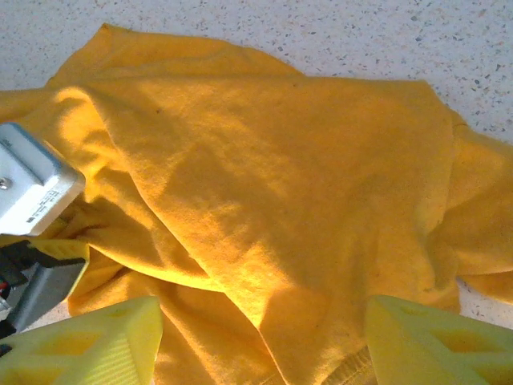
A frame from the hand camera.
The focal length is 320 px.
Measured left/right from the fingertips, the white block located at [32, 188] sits 4 in to the left.
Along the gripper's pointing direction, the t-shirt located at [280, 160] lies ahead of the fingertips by 5 in.
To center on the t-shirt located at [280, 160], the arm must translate right.
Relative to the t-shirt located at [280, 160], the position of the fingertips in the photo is lower.
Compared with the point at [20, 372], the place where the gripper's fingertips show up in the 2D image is higher.
